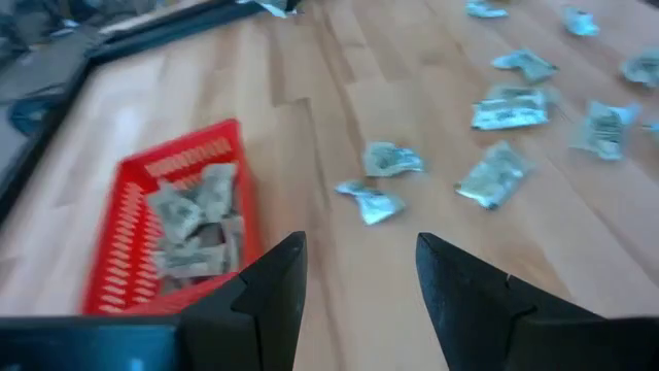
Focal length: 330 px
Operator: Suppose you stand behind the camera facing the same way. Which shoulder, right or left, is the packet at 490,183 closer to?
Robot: right
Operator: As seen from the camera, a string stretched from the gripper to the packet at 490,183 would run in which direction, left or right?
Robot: right
